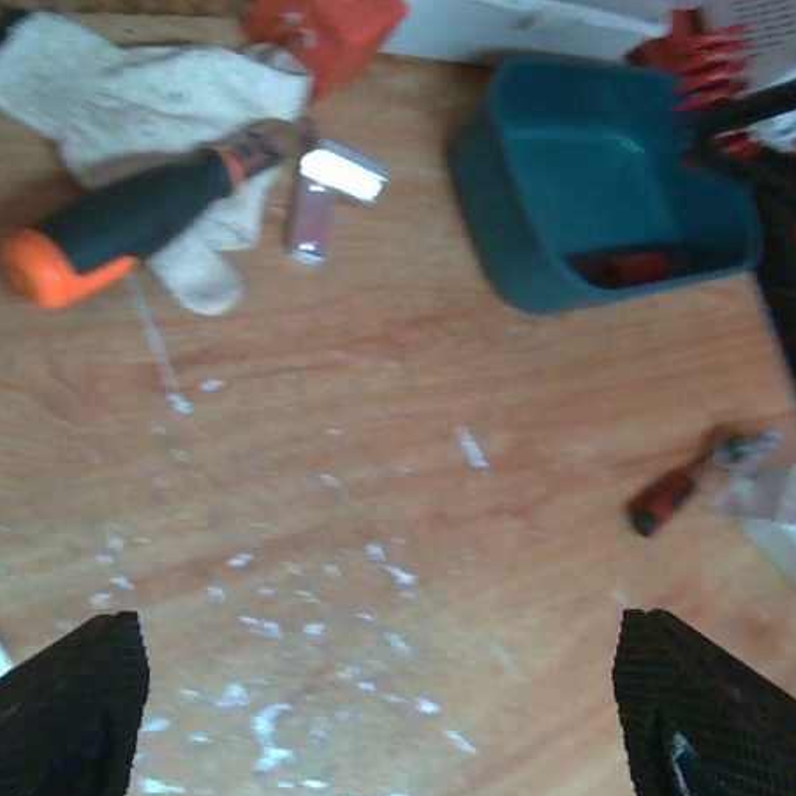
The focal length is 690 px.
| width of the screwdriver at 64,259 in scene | 3 cm. |
